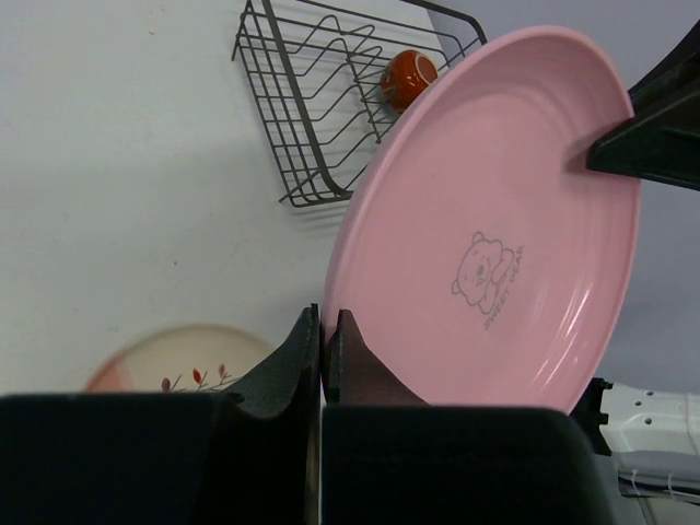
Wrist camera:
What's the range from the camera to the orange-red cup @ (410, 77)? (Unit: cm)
57cm
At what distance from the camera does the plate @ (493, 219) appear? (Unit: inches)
7in
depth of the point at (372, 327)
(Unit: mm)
162mm
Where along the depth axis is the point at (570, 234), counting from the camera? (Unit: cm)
22cm
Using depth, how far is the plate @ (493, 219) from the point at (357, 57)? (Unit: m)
0.53m
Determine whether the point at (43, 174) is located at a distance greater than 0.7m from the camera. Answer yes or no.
no
